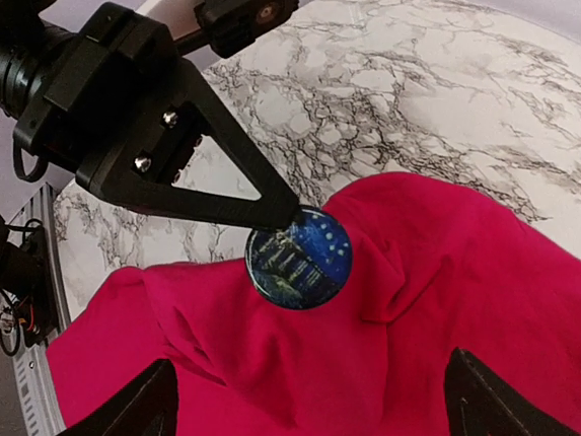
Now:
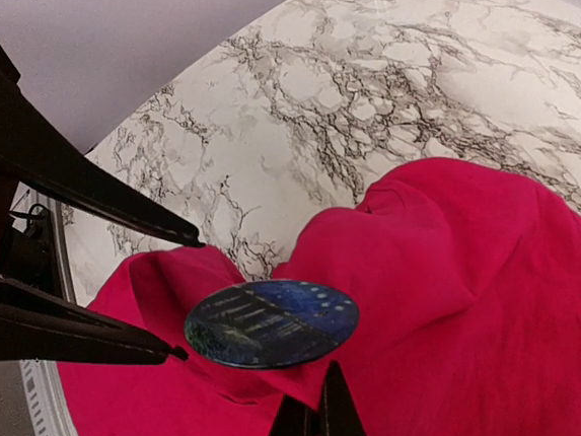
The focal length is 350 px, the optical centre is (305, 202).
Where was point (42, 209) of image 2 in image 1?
[38, 224]
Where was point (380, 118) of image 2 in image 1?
[345, 142]
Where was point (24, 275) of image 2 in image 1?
[20, 287]
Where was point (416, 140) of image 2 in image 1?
[376, 162]
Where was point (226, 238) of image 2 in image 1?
[205, 253]
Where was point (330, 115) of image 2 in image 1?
[299, 140]
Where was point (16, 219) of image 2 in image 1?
[13, 233]
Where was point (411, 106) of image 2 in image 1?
[373, 131]
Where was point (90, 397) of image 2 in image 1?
[81, 399]
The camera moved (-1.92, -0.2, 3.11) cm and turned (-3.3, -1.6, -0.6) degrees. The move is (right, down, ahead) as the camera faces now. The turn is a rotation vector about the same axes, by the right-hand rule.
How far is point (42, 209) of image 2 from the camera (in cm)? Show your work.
Same point in image 1: (38, 224)
Lens distortion: too large to triangulate
Depth ≈ 42.9 cm
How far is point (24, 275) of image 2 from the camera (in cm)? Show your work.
Same point in image 1: (20, 287)
Lens distortion: too large to triangulate
Depth ≈ 33.3 cm
